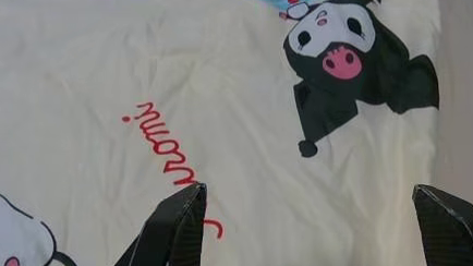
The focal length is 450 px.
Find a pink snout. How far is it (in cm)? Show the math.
Location: (341, 62)
Opposite edges: (323, 62), (361, 62)
Size in the image = 361 - 323 = 38 px
True size ≈ 4.0 cm
Distance = focal length × true size / size in the image = 450 × 4.0 / 38 = 47.4 cm
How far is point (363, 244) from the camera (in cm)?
36.2
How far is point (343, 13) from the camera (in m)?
0.488
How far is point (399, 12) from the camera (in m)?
0.504
